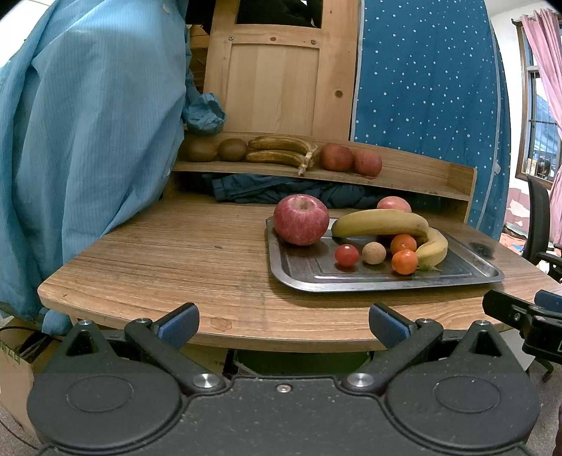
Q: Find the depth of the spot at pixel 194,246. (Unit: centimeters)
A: 29.0 centimeters
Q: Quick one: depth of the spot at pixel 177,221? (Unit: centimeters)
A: 36.0 centimeters
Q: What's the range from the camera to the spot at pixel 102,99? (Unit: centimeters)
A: 24.0 centimeters
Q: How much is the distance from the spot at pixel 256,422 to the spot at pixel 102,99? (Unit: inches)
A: 14.6 inches
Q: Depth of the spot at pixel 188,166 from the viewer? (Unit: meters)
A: 0.464 meters
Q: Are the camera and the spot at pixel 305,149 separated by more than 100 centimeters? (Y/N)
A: N
